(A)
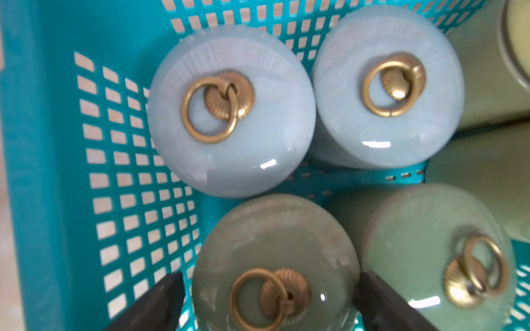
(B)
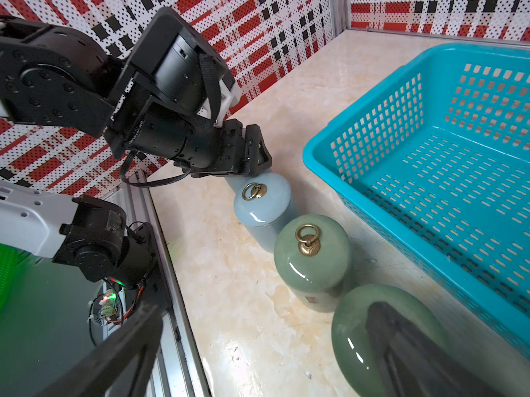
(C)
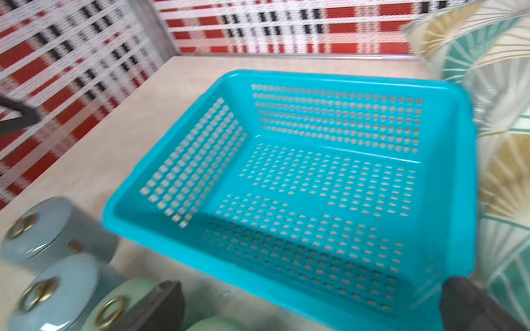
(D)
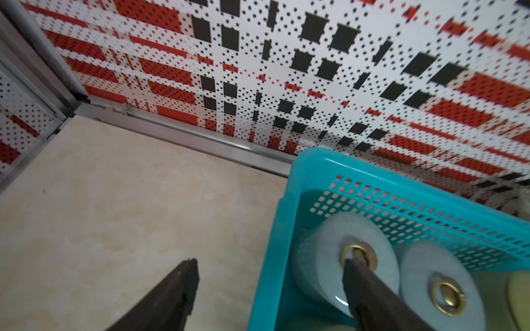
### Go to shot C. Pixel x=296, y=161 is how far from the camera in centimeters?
44.2

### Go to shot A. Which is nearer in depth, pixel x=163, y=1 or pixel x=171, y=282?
pixel x=171, y=282

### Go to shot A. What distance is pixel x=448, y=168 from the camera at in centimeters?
17.2

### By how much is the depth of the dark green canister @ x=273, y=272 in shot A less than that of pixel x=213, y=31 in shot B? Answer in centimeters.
46.1

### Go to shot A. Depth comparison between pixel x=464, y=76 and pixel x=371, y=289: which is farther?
pixel x=464, y=76

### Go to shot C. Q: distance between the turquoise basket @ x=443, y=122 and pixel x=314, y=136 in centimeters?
18.8

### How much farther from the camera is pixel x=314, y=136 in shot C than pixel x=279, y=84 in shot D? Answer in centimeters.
19.8

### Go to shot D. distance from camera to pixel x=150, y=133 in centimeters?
29.0

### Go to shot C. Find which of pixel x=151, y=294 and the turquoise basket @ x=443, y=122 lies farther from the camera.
turquoise basket @ x=443, y=122

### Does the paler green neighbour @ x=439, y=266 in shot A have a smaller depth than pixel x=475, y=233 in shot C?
Yes

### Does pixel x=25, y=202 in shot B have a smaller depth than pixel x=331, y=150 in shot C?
Yes

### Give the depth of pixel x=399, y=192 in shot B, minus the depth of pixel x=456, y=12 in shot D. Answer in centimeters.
18.1

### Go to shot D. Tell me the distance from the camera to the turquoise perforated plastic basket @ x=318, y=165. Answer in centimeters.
18.8

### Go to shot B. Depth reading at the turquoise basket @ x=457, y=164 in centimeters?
32.4

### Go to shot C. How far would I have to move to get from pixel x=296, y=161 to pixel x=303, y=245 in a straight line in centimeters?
13.5

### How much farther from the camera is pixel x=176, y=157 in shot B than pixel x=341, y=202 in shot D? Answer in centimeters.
3.7

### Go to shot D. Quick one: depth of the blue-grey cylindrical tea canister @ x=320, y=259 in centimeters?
15.6

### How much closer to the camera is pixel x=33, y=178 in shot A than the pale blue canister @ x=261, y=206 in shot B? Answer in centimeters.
20.7

